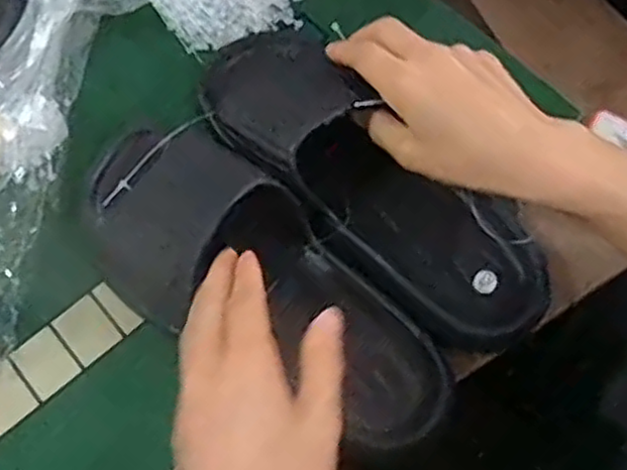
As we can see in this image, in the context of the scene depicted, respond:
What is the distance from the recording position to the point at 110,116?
0.487 m

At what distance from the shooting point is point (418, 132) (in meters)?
0.395

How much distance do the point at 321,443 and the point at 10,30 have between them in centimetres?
36.6

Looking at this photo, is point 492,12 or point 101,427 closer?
point 101,427

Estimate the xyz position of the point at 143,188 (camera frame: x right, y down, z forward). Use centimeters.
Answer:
(-10.8, -3.0, 45.6)

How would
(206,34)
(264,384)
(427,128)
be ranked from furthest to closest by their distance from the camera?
(206,34)
(427,128)
(264,384)

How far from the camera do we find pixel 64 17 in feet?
1.656

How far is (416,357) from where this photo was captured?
40.8 centimetres

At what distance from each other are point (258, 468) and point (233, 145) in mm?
210

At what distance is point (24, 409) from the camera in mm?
424

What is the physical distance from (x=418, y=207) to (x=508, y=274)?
0.221 feet

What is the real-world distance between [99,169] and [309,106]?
145 millimetres

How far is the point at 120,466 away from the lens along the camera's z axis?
1.322 ft

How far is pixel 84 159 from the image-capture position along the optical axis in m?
0.467

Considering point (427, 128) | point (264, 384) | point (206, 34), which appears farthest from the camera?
point (206, 34)

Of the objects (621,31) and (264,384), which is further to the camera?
(621,31)

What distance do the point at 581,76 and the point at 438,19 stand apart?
11.0cm

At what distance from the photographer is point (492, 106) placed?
0.379 meters

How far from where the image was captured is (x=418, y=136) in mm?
396

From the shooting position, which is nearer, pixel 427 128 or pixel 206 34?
pixel 427 128

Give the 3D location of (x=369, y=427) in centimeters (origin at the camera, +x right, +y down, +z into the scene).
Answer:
(3.1, 10.8, 39.9)

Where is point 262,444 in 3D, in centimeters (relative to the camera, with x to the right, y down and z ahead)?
(-2.2, 8.8, 30.0)

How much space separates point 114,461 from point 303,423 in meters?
0.153
